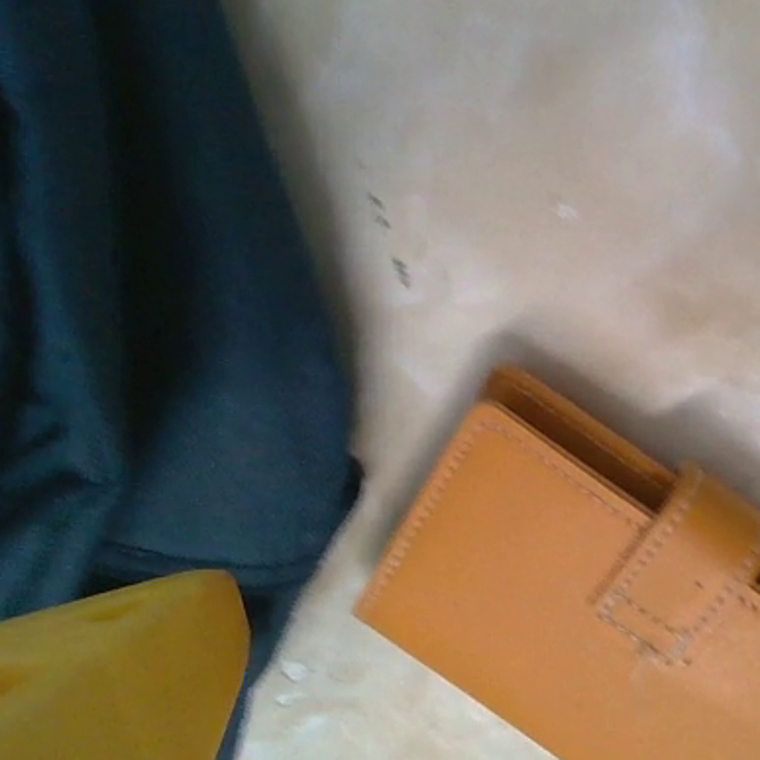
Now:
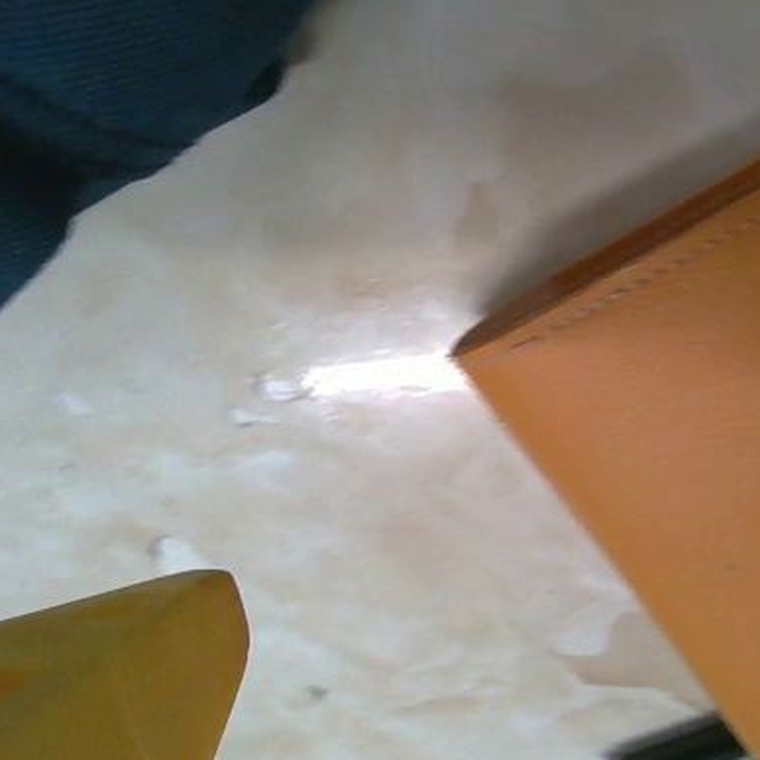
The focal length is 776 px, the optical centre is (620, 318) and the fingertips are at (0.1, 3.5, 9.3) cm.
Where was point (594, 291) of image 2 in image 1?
[396, 545]
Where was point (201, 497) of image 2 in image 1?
out of view
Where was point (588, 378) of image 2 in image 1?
[424, 601]
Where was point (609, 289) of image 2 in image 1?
[402, 541]
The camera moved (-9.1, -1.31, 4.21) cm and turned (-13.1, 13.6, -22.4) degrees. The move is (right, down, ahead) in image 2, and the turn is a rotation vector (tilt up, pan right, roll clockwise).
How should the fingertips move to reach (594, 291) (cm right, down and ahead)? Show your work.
Match in image 1: (396, 545)
Lens distortion: small
Corrected for the turn = (396, 545) rotated by (13.1, -13.6, 22.4) degrees = (148, 232)
Disparity in x = 148 − 594 = -446 px
Pixels from centre = 148 − 620 = -472 px
Depth = (focal length × move right − pixels from centre × move ahead) / disparity = (776 × (-9.1) − (-472) × 4.21) / (-446) = (-7061.6 − (-1987.12)) / (-446) = -5074.48 / (-446) = 11.4 cm
Right of the camera = (x − centre x) × depth / focal length = (594 − 620) × 11.4 / 776 = -0.4 cm
Down from the camera = (y − centre y) × depth / focal length = (291 − 318) × 11.4 / 776 = -0.4 cm
Offset = (right, down, depth) − fingertips = (-0.4, -0.4, 11.4) − (0.1, 3.5, 9.3) = (-0.5, -3.9, 2.1) cm
Would the fingertips close on that exact spot? no
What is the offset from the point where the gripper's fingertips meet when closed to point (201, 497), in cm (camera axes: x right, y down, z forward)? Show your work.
Match in image 1: out of view, so can't triangulate
Estimated depth ≈ 16.5 cm
Right of the camera = (x − centre x) × depth / focal length = (201 − 620) × 16.5 / 776 = -8.9 cm
Down from the camera = (y − centre y) × depth / focal length = (497 − 318) × 16.5 / 776 = 3.8 cm
Offset = (right, down, depth) − fingertips = (-8.9, 3.8, 16.5) − (0.1, 3.5, 9.3) = (-9.0, 0.3, 7.2) cm
Would the fingertips close on that exact spot? no
